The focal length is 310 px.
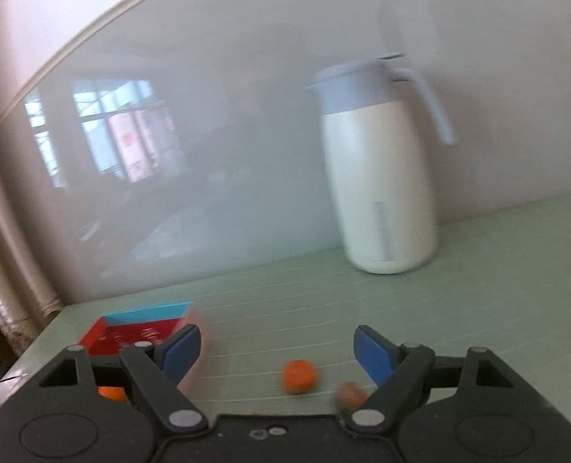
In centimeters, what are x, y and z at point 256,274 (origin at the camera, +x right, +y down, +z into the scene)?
(-4.8, 7.1, 51.0)

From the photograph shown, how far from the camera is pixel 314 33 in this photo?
405 millimetres

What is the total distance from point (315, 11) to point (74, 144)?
521 mm

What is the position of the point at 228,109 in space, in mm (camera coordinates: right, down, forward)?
(-90, -197, 467)

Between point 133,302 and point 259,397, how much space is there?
0.388 meters

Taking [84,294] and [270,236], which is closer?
[270,236]

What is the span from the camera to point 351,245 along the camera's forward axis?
413 mm

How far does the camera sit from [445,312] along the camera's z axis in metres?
0.295

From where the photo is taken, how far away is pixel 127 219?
1.855 ft

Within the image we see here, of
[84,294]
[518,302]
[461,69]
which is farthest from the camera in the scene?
[84,294]

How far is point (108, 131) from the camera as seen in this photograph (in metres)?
0.504

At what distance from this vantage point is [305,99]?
0.447 meters

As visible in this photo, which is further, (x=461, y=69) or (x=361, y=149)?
(x=461, y=69)

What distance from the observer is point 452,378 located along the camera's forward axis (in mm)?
77

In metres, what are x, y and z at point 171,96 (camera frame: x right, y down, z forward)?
(-0.190, -0.233, 0.469)

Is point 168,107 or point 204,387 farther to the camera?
point 168,107

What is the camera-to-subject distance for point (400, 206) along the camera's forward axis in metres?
0.354

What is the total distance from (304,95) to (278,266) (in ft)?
0.912

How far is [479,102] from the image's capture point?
1.317ft

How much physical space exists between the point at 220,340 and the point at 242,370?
0.072m

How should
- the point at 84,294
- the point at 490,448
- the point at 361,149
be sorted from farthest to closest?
1. the point at 84,294
2. the point at 361,149
3. the point at 490,448

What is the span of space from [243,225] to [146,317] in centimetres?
23.1

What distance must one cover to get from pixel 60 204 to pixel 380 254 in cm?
67.0
